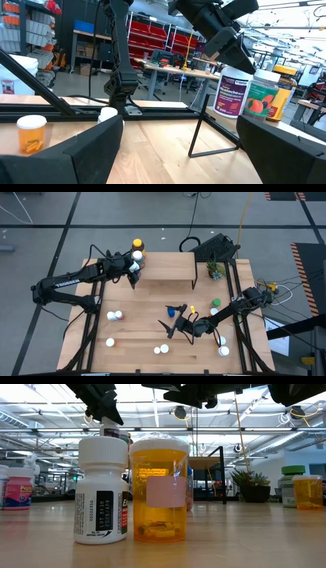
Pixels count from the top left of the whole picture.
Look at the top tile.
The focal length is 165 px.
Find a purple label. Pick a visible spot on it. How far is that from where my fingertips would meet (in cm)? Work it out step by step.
Where the fingertips would meet: at (179, 121), depth ≈ 10.9 cm
Purple label: at (234, 94), depth ≈ 34.4 cm
Ahead = object depth - fingertip depth = 34.4 - 10.9 = 23.5 cm
Right of the fingertips ≈ 13.7 cm
Down from the fingertips ≈ -1.5 cm
Total distance = √(ahead² + right² + down²) = √(23.5² + 13.7² + (-1.5)²) = 27.2 cm
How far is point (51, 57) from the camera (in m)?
2.481
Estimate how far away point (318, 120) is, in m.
2.533
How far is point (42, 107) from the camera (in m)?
0.457
